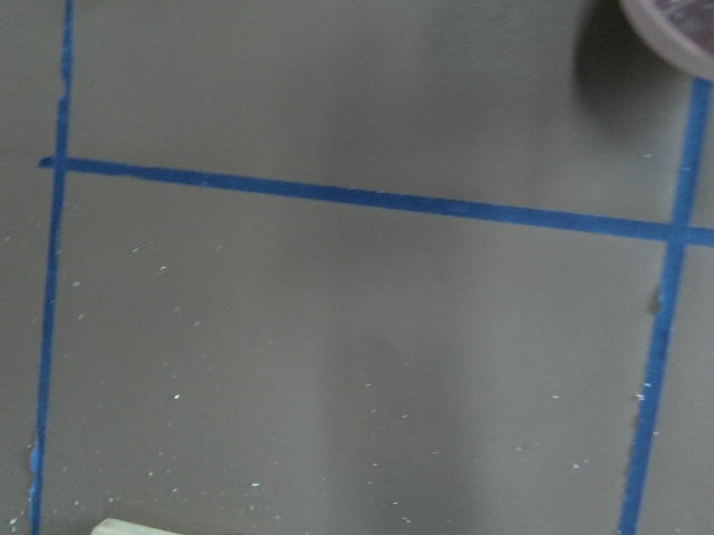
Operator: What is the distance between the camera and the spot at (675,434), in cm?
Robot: Close to 29.3 cm.
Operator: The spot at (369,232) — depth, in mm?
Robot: The camera is 323 mm from the spot at (369,232).
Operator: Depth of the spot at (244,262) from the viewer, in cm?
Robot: About 34.1 cm.
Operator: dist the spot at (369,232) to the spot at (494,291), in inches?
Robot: Best guess: 3.3 in.
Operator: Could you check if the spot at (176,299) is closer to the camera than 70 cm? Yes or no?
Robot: Yes
